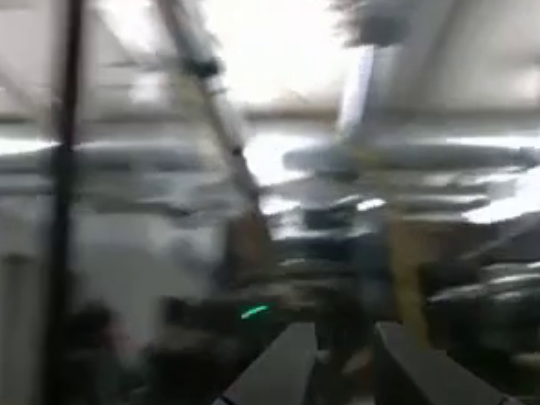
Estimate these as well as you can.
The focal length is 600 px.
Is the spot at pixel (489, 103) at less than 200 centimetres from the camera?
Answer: No.
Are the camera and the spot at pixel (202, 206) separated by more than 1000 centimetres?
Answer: No.
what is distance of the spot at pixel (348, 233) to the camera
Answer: About 471 centimetres.
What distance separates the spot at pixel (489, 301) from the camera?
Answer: About 488 centimetres.
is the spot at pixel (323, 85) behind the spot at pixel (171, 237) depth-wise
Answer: No.
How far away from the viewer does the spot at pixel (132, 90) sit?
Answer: About 369 centimetres.
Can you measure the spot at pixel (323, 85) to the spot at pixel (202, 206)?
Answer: About 139 centimetres.
